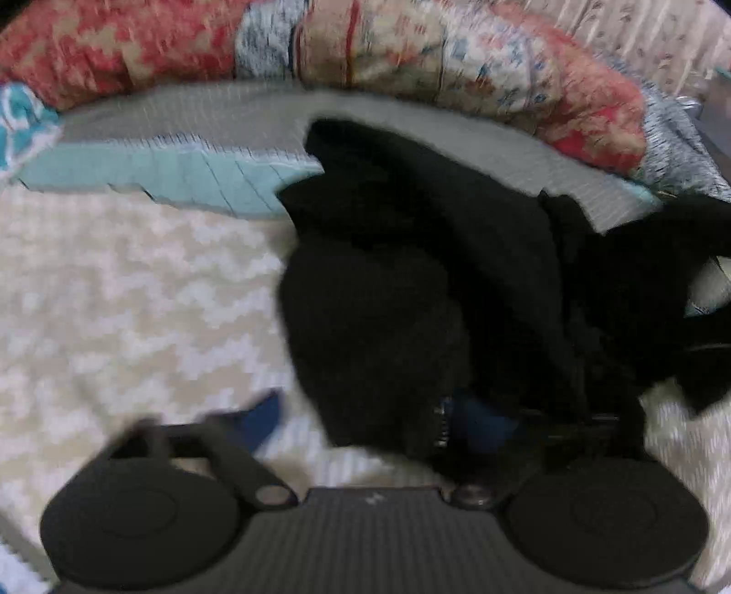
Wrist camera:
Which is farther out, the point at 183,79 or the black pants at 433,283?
the point at 183,79
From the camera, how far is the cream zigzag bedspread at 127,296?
17.3 centimetres
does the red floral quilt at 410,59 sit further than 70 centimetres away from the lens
no
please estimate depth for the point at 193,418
14.4 centimetres
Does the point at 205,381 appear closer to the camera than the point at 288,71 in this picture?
yes
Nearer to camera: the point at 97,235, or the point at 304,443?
the point at 304,443
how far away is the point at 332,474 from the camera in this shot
14.9 centimetres
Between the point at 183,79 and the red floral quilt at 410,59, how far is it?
29.7 centimetres
